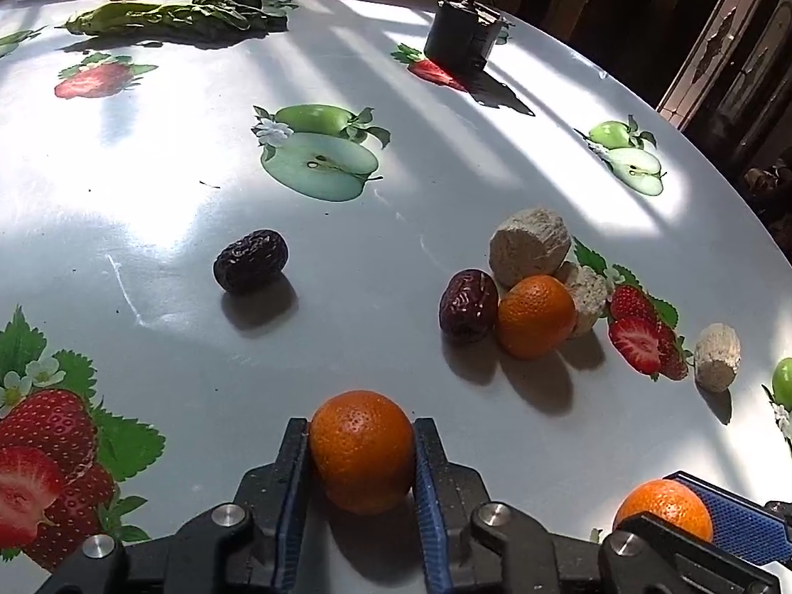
Prompt: Sorting by position in the frame with the lowest in the image listed first, which of the red date seen at (465, 305) or the orange seen at (362, 451) comes first?
Response: the orange

Prompt: Would the orange seen at (362, 451) take up more of the picture if it were relocated to the red date seen at (465, 305)'s position?
Response: no

Prompt: Starting at the red date seen at (465, 305) and applying the offset to the dark date seen at (251, 270) twice, on which side of the dark date seen at (251, 270) do you land, right or left?
Response: left

Prompt: If someone blew on the dark date seen at (251, 270) from the side facing away from the middle of the photo, which way would it drift in the image, left or right?
Response: right

